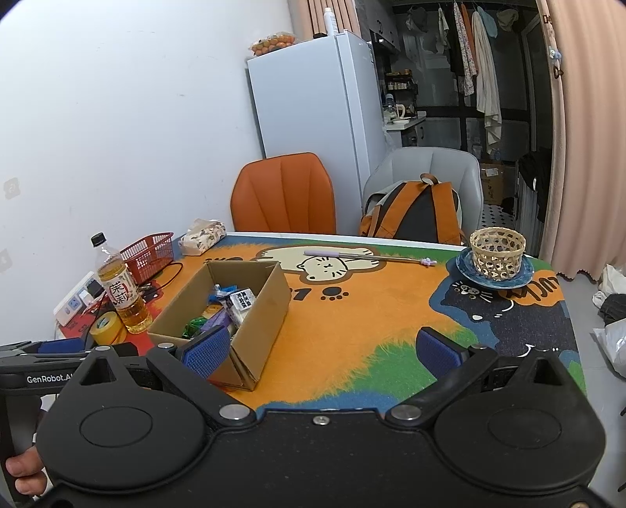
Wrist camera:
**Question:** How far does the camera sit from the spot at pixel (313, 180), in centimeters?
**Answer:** approximately 126.9 centimeters

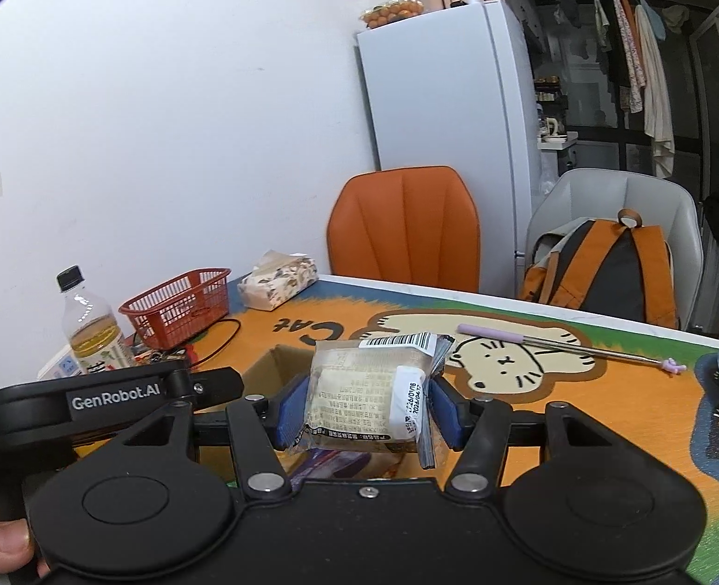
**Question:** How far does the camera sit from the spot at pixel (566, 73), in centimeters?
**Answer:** approximately 222.0 centimeters

